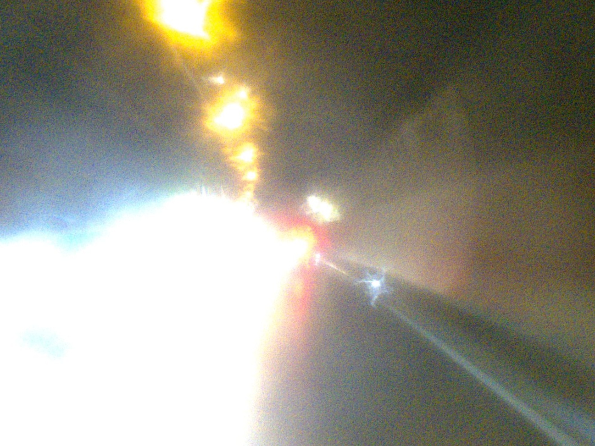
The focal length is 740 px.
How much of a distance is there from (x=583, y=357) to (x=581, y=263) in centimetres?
152

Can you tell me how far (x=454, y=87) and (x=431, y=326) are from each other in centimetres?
554

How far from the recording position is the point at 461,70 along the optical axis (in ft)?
47.2

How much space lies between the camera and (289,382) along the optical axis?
791 centimetres

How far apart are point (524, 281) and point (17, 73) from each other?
11.0 metres

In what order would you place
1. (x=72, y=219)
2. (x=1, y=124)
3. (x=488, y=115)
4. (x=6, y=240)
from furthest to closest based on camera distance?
(x=6, y=240) > (x=1, y=124) > (x=488, y=115) > (x=72, y=219)

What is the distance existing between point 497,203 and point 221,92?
24.4 feet

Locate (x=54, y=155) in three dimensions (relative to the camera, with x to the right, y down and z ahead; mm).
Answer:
(-6775, -1788, 20877)

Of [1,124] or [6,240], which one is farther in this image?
[6,240]

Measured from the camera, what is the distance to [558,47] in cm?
982

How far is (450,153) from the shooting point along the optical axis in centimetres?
1733

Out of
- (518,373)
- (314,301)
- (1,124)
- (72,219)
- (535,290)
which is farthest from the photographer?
(314,301)

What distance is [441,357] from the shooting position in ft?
32.7

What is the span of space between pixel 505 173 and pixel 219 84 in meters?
7.79

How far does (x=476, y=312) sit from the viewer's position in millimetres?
13853

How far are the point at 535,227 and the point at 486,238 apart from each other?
3.12 meters

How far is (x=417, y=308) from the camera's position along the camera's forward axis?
1433cm

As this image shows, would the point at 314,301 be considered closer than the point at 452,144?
No

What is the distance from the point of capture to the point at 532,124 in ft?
38.1

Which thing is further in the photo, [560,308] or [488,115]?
[488,115]

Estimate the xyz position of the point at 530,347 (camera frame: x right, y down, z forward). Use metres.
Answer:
(2.92, 1.49, 9.20)

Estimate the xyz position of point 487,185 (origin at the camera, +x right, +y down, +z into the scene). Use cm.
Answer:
(369, -69, 1426)

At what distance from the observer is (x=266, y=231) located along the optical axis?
28858 millimetres
